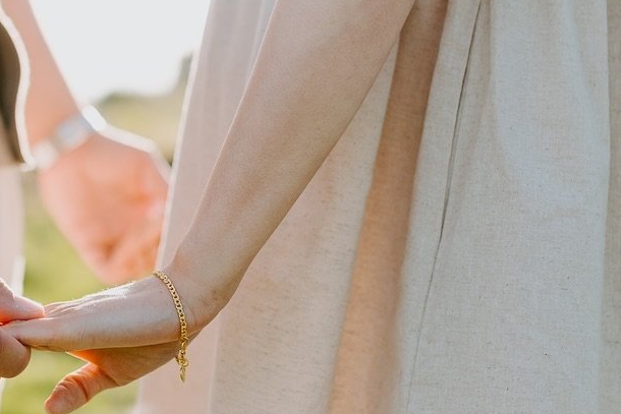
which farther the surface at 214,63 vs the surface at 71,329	the surface at 214,63
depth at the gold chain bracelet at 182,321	73 centimetres
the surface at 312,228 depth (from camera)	77 centimetres
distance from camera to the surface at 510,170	72 centimetres
